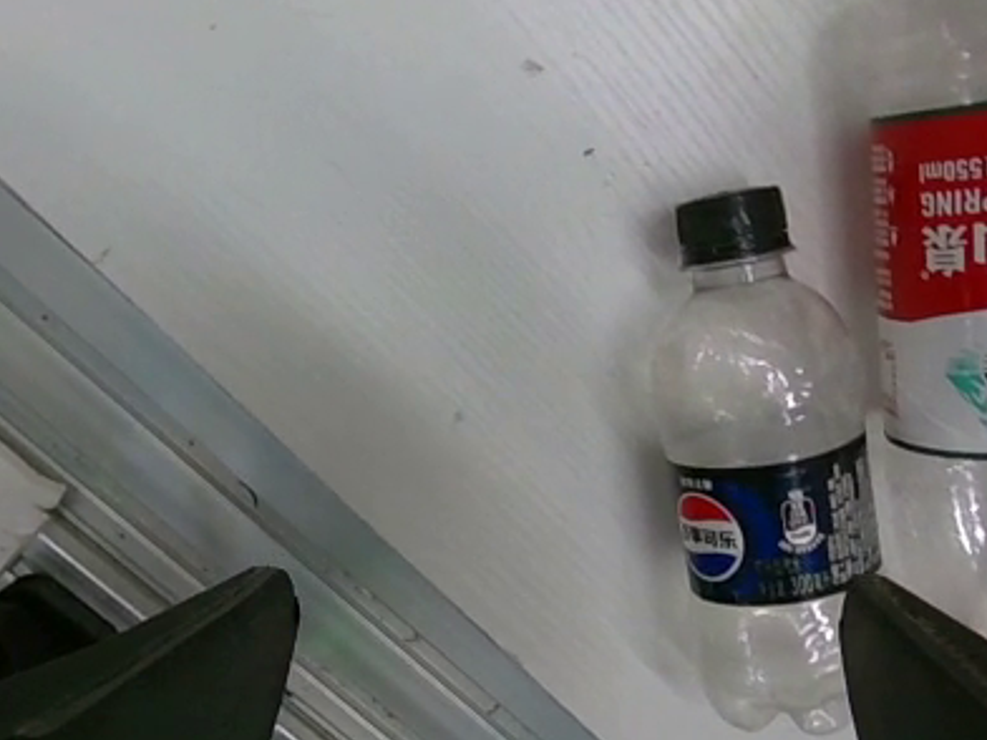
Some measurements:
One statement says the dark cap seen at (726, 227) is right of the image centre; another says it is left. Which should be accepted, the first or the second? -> The first
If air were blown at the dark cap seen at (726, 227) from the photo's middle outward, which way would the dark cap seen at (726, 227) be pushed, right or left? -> Right
